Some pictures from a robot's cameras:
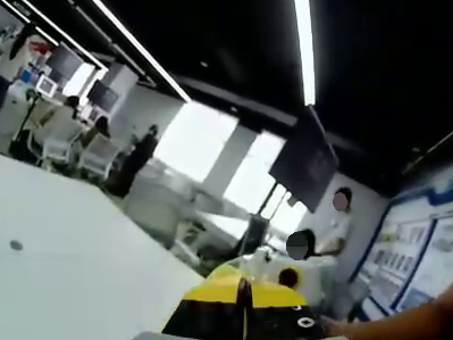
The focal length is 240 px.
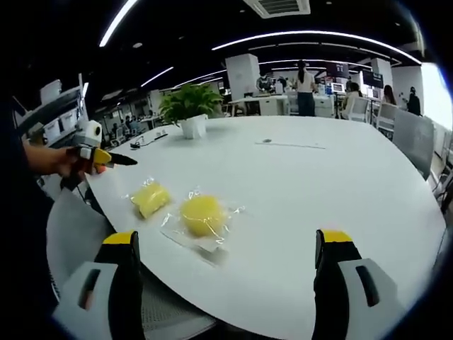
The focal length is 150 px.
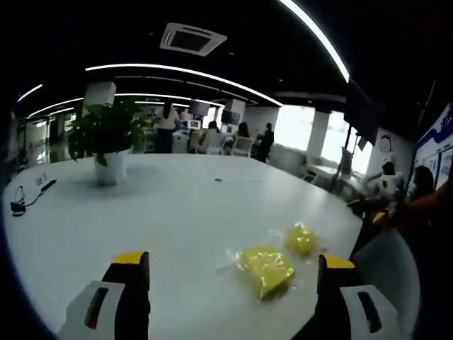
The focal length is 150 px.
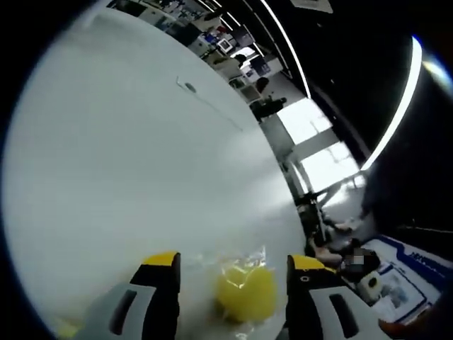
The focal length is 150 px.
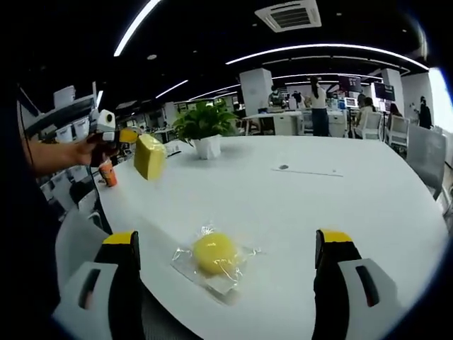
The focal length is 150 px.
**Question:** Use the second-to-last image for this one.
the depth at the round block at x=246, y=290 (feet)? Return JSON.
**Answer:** {"estimate_ft": 0.4}

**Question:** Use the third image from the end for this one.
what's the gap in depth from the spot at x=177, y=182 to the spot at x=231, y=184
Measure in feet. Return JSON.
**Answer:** {"estimate_ft": 0.3}

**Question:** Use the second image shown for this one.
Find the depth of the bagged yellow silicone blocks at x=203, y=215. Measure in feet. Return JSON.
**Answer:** {"estimate_ft": 0.8}

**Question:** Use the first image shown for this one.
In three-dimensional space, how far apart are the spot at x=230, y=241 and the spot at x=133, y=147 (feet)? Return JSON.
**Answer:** {"estimate_ft": 8.3}

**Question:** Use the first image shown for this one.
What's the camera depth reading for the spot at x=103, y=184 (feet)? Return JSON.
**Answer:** {"estimate_ft": 11.4}

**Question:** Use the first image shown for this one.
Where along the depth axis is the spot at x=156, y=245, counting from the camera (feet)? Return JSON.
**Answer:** {"estimate_ft": 3.3}

